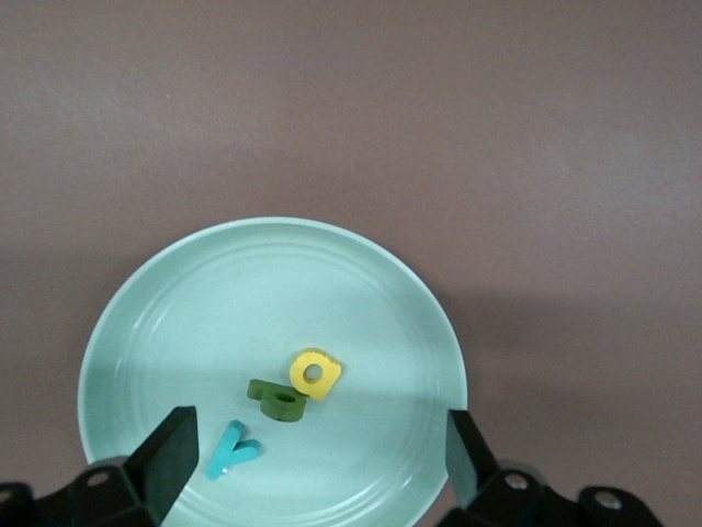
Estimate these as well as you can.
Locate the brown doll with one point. I'd need a view that shows the brown doll, and this one doesn't.
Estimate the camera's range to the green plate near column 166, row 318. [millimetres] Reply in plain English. Close to 227 millimeters.
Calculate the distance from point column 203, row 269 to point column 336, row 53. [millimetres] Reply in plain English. roughly 134 millimeters
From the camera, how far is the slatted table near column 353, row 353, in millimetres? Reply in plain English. The camera can't see the slatted table from here.
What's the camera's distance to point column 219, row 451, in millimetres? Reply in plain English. 237 millimeters.
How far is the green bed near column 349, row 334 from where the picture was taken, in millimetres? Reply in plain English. No green bed in view, so I can't say.
